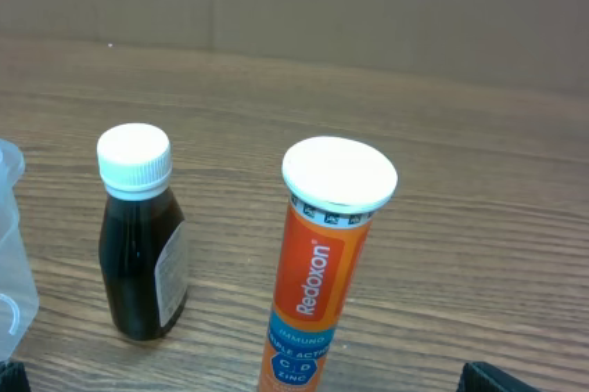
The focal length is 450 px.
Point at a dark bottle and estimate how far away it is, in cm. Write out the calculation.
Position in the image: (143, 244)
Endpoints: (101, 232), (184, 231)
Span in pixels = sqrt((184 - 101)^2 + (232 - 231)^2) = 83 px
True span ≈ 3.9 cm
Depth = focal length * true span / span in pixels = 450 * 3.9 / 83 = 21.1 cm
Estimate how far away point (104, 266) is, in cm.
20.8
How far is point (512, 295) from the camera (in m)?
0.283
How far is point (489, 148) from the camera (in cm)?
42.1
